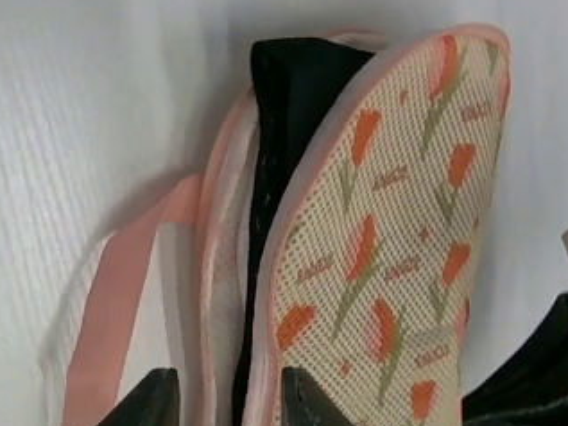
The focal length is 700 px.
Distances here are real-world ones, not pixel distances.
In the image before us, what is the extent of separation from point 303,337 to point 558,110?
11.83 inches

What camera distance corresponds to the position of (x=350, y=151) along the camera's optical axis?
27.9 centimetres

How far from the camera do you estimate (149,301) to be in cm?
27.5

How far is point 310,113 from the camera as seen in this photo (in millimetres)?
273

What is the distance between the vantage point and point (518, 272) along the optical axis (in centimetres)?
50.2

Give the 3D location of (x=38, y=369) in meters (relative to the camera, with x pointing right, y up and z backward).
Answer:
(-0.089, -0.056, -0.243)

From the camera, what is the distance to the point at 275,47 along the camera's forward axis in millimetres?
268

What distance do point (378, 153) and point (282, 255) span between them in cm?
6.3

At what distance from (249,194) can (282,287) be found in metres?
0.04

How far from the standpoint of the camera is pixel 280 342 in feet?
0.90

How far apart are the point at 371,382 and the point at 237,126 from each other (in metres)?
0.14

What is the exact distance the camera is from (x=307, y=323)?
0.932 ft

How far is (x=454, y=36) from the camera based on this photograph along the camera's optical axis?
30.5 cm

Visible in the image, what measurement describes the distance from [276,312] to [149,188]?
2.68 inches

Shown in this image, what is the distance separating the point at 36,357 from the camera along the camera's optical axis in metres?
0.24

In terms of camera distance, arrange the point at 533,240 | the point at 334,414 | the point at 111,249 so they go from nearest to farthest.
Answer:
the point at 334,414
the point at 111,249
the point at 533,240

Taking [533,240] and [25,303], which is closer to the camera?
[25,303]

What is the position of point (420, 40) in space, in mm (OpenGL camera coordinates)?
(52, 67, -290)

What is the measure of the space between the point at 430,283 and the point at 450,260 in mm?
19

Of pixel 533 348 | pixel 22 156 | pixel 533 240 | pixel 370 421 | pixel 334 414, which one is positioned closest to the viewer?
pixel 334 414

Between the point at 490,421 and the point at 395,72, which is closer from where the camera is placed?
the point at 395,72

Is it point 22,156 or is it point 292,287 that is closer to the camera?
point 22,156

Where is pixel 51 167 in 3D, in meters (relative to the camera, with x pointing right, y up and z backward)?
(-0.081, 0.016, -0.238)
